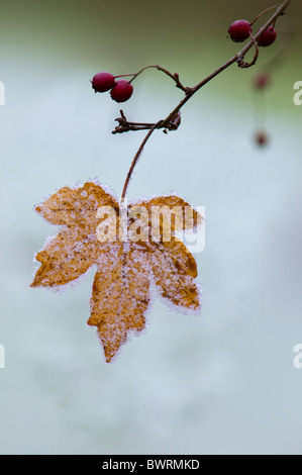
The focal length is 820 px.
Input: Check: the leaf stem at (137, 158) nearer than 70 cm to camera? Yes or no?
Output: Yes
